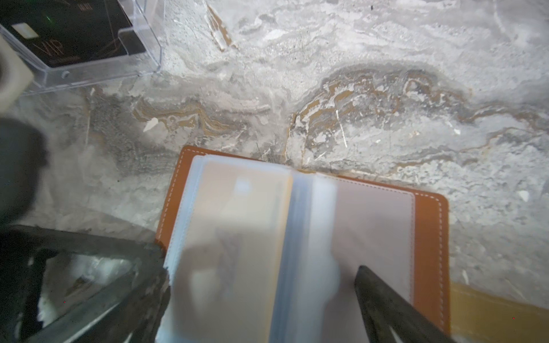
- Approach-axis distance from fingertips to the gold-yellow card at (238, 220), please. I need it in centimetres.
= 2.2
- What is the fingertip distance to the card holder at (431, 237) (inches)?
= 3.5
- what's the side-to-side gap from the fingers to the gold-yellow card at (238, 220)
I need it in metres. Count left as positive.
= 0.012
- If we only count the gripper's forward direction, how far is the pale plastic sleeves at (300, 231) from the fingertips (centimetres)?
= 1.6
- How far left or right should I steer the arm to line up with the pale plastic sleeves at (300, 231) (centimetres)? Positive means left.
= -2.2
